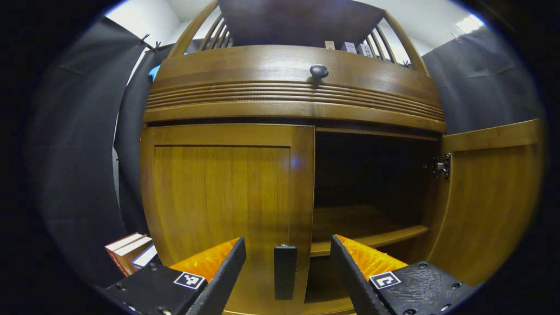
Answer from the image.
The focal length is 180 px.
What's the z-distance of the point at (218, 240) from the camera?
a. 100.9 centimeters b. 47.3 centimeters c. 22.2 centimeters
c. 22.2 centimeters
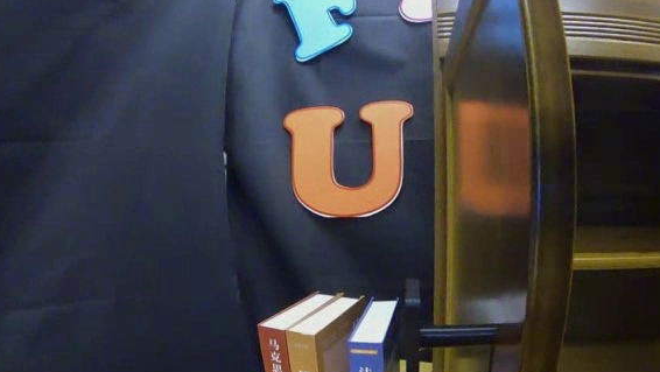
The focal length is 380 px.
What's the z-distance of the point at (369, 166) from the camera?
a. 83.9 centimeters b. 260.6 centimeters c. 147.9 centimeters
a. 83.9 centimeters
